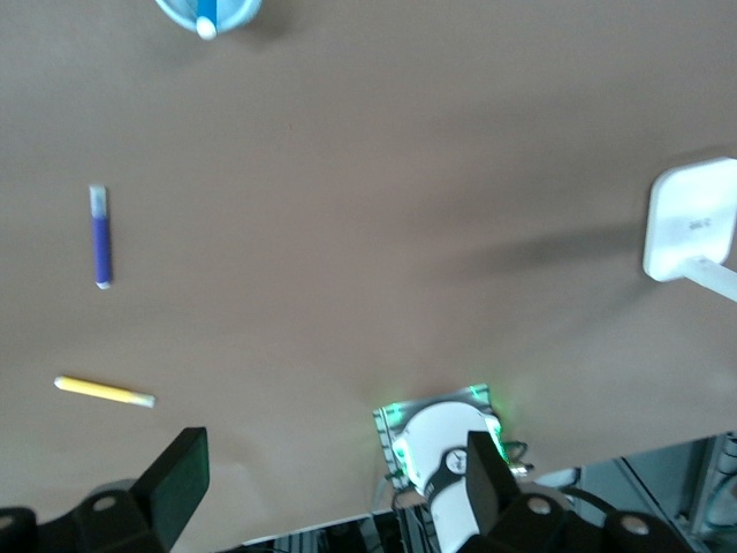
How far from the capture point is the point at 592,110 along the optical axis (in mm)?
543

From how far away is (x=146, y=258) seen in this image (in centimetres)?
56.9

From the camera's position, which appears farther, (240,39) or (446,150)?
(446,150)

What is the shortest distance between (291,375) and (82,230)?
34.1 centimetres

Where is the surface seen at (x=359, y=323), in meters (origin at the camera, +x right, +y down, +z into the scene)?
(-0.017, 0.065, 0.651)

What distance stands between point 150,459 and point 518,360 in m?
0.628

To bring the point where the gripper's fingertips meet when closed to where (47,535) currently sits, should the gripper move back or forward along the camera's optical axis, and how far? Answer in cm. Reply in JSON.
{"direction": "back", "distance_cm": 6.2}

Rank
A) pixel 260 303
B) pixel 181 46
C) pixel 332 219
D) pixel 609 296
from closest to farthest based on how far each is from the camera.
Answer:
1. pixel 181 46
2. pixel 332 219
3. pixel 260 303
4. pixel 609 296

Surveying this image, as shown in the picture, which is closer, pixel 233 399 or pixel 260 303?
pixel 260 303

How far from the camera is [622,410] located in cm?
80.4

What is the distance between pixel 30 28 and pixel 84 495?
0.714 metres

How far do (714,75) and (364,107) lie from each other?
430mm

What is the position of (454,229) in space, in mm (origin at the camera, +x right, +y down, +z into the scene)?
(111, -65, 597)

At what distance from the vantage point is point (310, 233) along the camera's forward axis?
1.894 feet

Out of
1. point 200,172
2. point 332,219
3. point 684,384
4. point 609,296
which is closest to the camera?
point 200,172

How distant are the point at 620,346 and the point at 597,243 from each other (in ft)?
0.685

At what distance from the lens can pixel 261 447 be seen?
0.748m

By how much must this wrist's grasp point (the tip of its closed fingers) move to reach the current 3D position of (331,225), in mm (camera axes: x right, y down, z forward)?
(-41, -128, 411)

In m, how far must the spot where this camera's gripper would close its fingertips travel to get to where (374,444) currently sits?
0.652

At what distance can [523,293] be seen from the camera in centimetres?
65.9

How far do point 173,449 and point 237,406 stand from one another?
1.989 feet

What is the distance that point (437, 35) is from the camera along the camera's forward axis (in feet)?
1.591

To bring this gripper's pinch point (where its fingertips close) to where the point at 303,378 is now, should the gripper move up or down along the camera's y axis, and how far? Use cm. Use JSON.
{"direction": "down", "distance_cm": 9.5}

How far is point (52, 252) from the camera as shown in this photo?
0.551 metres

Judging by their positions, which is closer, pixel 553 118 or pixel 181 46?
pixel 181 46

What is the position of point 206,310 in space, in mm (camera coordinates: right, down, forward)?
(-227, 44, 614)

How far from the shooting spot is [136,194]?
0.529 meters
